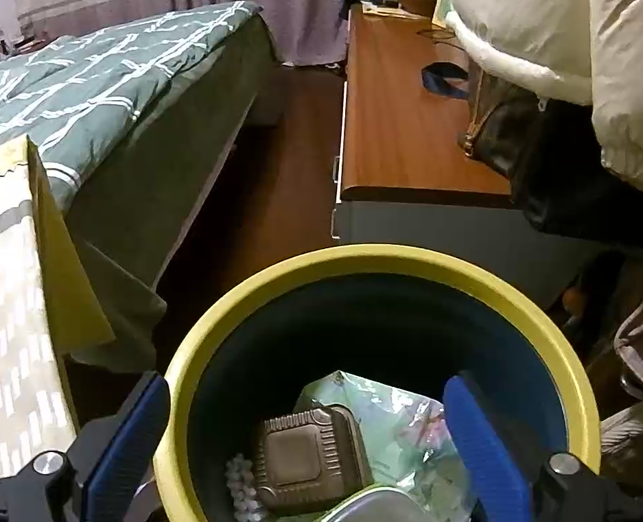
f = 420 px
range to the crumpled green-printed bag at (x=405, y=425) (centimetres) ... 25.0
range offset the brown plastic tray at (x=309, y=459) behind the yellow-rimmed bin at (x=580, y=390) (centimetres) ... 3.8
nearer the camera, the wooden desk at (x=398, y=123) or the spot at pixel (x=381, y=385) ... spot at pixel (x=381, y=385)
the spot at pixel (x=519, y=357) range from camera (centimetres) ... 24.4
